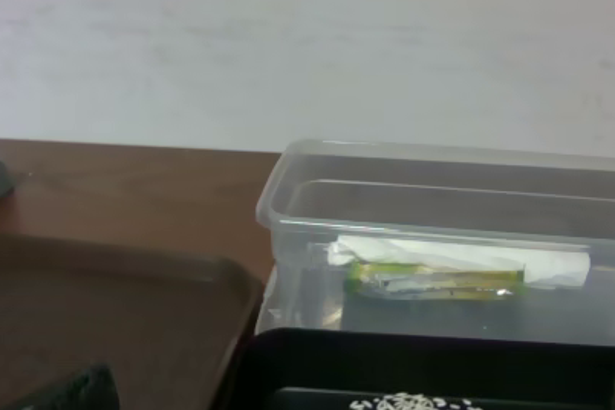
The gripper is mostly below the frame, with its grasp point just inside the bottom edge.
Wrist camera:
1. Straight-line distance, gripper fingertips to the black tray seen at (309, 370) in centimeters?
21.4 centimeters.
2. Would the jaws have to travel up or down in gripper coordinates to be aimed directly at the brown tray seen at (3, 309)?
Down.
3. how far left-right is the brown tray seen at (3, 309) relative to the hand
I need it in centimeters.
Left: 25.1 centimeters.
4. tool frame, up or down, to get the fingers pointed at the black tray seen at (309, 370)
Down.
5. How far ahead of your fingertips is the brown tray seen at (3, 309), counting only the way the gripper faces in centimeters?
21.9 centimeters.
